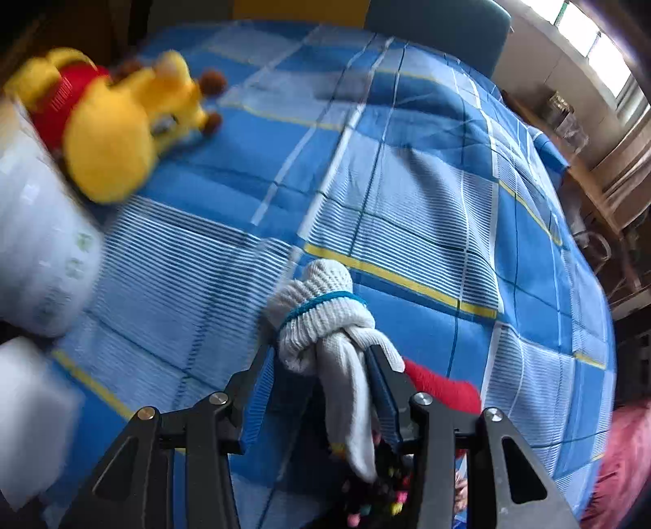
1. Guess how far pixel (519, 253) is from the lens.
It's 20.0 centimetres away.
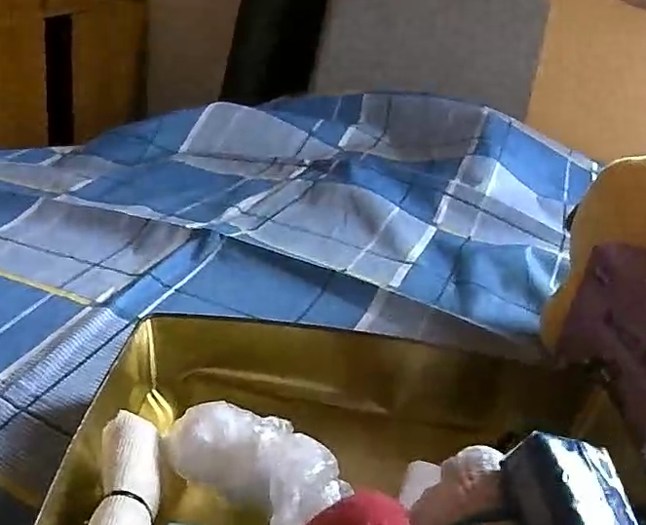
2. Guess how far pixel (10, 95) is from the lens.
It's 99.4 centimetres away.
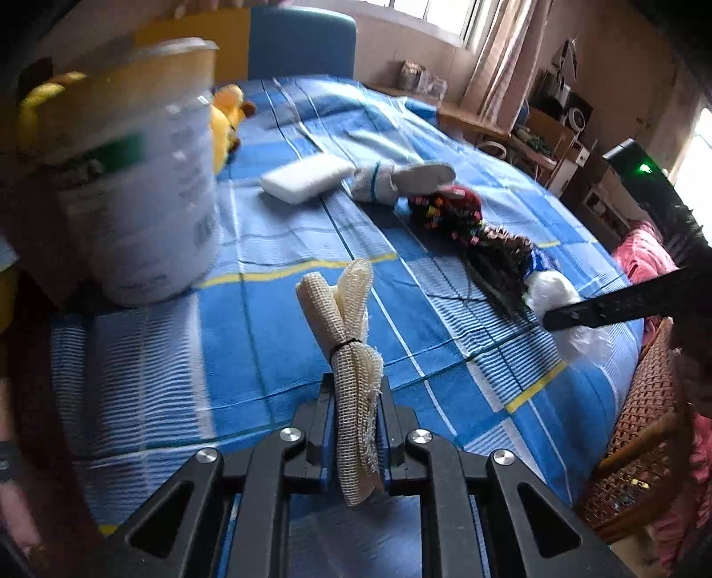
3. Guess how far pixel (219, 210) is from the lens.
It's 23.2 centimetres away.
